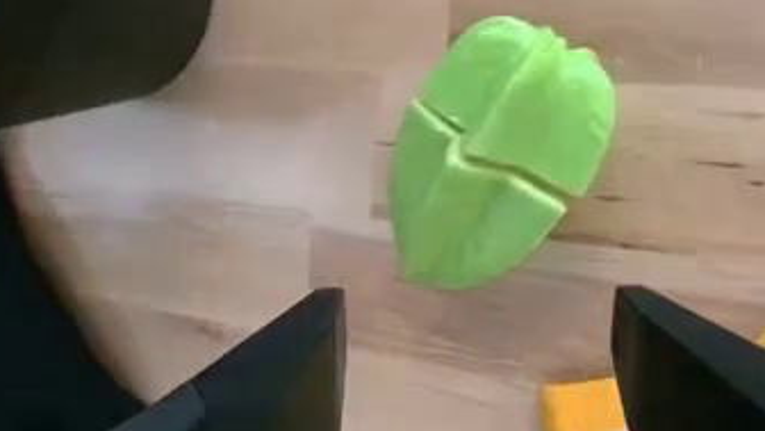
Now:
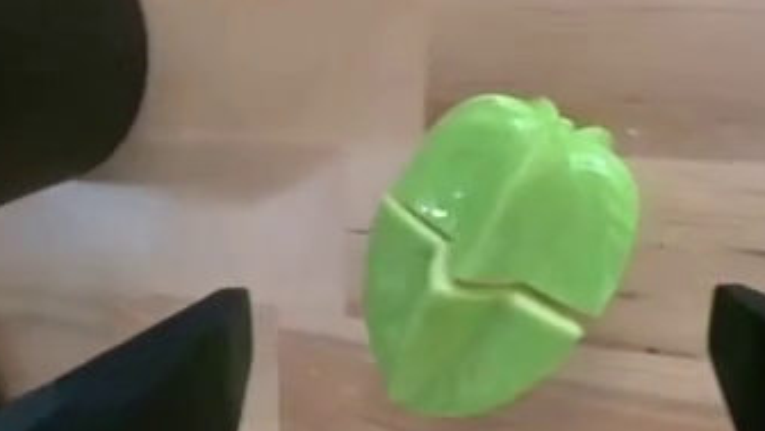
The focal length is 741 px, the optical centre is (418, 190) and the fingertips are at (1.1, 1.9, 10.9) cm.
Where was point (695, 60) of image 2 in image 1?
[671, 1]
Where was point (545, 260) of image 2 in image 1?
[539, 147]
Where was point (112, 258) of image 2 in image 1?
[169, 170]
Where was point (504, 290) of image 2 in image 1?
[504, 171]
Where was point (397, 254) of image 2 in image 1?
[418, 149]
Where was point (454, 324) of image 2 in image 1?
[463, 203]
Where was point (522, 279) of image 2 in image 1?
[519, 162]
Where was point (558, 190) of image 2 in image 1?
[552, 88]
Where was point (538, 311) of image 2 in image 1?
[531, 190]
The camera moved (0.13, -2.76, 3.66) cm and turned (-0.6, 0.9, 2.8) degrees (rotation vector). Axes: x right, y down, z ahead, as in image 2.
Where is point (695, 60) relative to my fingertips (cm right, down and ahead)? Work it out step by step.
In image 1: (671, 1)
Lens distortion: small
With the camera's turn undone = (671, 1) rotated by (0.6, -0.9, -2.8) degrees = (649, -18)
Shift in y = -18 - 60 = -78 px
Pixels from centre = -18 - 190 = -208 px
Depth = (focal length * move down - pixels from centre * move ahead) / shift = (741 * (-2.76) - (-208) * 3.66) / (-78) = (-2045.16 - (-761.28)) / (-78) = -1283.88 / (-78) = 16.5 cm
Right of the camera = (x - centre x) * depth / focal length = (695 - 418) * 16.5 / 741 = 6.2 cm
Down from the camera = (y - centre y) * depth / focal length = (60 - 190) * 16.5 / 741 = -2.9 cm
Offset = (right, down, depth) - fingertips = (6.2, -2.9, 16.5) - (1.1, 1.9, 10.9) = (5.1, -4.8, 5.6) cm
Is that point where the fingertips would close? no
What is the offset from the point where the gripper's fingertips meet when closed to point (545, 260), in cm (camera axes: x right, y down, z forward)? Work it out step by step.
In image 1: (539, 147)
Lens distortion: small
With the camera's turn undone = (539, 147) rotated by (0.6, -0.9, -2.8) degrees = (525, 134)
Shift in y = 134 - 260 = -126 px
Pixels from centre = 134 - 190 = -56 px
Depth = (focal length * move down - pixels from centre * move ahead) / shift = (741 * (-2.76) - (-56) * 3.66) / (-126) = (-2045.16 - (-204.96)) / (-126) = -1840.2 / (-126) = 14.6 cm
Right of the camera = (x - centre x) * depth / focal length = (545 - 418) * 14.6 / 741 = 2.5 cm
Down from the camera = (y - centre y) * depth / focal length = (260 - 190) * 14.6 / 741 = 1.4 cm
Offset = (right, down, depth) - fingertips = (2.5, 1.4, 14.6) - (1.1, 1.9, 10.9) = (1.4, -0.5, 3.7) cm
Is that point where the fingertips would close? no
